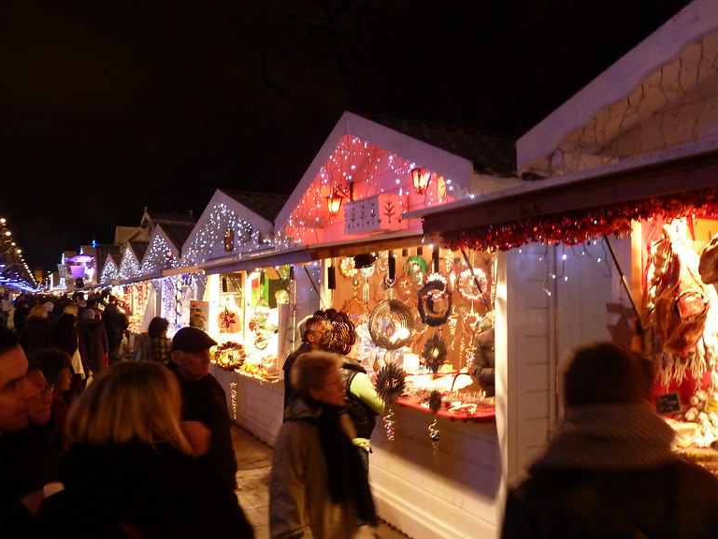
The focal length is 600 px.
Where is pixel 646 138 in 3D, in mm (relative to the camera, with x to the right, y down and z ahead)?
(2258, -1024, 4716)

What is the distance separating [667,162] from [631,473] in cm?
199

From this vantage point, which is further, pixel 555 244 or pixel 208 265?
pixel 208 265

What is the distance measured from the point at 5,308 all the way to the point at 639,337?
3620 cm

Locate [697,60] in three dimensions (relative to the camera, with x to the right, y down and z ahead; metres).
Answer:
(2.30, -1.42, 4.07)

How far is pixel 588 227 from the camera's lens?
12.2 ft

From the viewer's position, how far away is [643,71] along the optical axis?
13.3ft

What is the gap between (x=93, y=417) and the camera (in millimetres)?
1975

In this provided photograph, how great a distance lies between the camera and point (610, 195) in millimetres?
3459

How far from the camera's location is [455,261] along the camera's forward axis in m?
7.10

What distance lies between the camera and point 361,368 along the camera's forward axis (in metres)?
4.38

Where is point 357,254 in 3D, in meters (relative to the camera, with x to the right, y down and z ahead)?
(-0.01, -0.16, 6.25)

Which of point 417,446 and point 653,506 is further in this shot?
point 417,446

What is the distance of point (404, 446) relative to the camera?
20.4 ft

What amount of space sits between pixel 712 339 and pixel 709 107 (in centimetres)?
180

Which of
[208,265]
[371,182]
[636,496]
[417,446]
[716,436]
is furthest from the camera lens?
[208,265]

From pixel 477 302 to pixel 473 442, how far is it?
2113 mm

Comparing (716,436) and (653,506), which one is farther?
(716,436)

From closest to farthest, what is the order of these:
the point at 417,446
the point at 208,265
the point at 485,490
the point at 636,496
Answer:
the point at 636,496
the point at 485,490
the point at 417,446
the point at 208,265

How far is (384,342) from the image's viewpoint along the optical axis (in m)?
7.47

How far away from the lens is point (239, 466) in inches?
319

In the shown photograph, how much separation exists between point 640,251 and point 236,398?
25.2ft

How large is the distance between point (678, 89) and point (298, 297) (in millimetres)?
5713
